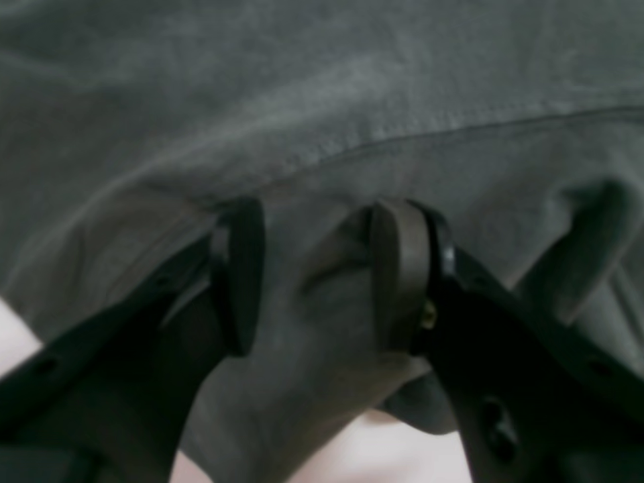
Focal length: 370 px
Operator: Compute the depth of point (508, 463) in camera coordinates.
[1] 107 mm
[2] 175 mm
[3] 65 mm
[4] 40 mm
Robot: [3] 65 mm
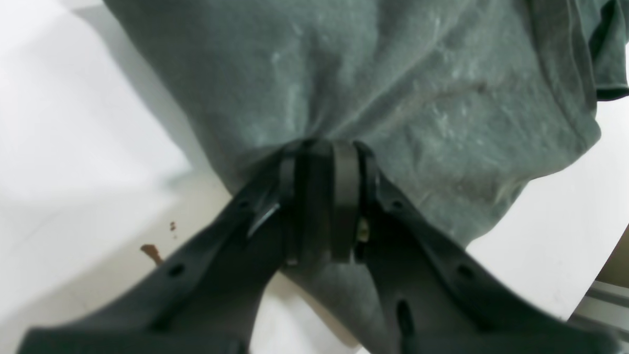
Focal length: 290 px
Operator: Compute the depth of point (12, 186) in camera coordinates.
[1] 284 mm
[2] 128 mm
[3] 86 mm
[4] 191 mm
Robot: [3] 86 mm
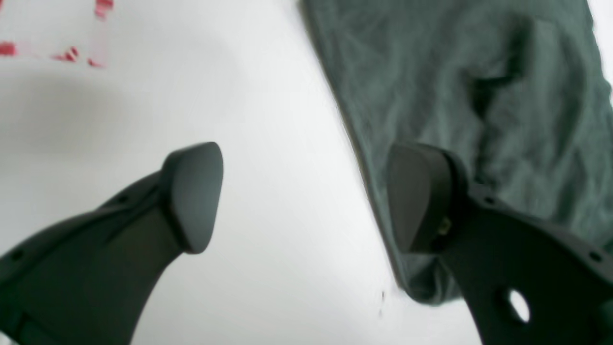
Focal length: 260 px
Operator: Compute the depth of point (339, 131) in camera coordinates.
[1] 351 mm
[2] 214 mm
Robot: [2] 214 mm
